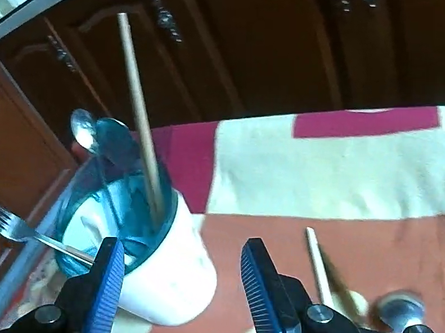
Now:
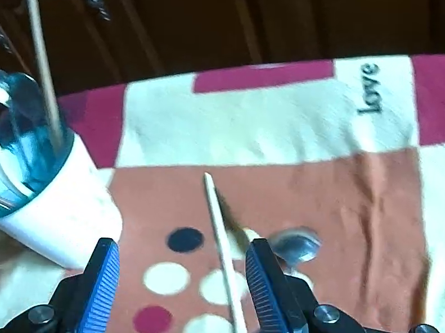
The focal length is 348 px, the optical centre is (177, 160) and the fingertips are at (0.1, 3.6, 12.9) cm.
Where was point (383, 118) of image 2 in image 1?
out of view
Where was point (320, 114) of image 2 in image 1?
[425, 166]
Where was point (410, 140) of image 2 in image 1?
out of view
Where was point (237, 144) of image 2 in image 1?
[340, 196]
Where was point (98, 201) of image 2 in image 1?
[198, 261]
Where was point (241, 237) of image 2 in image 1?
[346, 299]
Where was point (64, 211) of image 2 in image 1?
[165, 278]
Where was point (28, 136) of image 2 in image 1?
[117, 185]
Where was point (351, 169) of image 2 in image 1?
out of view
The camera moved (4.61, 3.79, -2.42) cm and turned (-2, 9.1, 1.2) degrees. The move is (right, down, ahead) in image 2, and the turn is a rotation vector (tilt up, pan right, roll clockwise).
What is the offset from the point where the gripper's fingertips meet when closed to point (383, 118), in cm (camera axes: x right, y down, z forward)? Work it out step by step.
In image 1: out of view, so can't triangulate
Depth by eye: about 29.1 cm
Right of the camera: about 19.9 cm
Down from the camera: about -4.1 cm
From the fingertips = (right, down, depth) - fingertips = (19.9, -4.1, 29.1) - (0.1, 3.6, 12.9) = (19.8, -7.7, 16.2) cm
Between the fingers? no
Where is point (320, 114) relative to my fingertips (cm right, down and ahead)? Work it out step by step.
In image 1: (425, 166)
Lens distortion: too large to triangulate
Depth by eye: about 32.4 cm
Right of the camera: about 14.3 cm
Down from the camera: about -4.6 cm
From the fingertips = (right, down, depth) - fingertips = (14.3, -4.6, 32.4) - (0.1, 3.6, 12.9) = (14.2, -8.2, 19.5) cm
Between the fingers? no
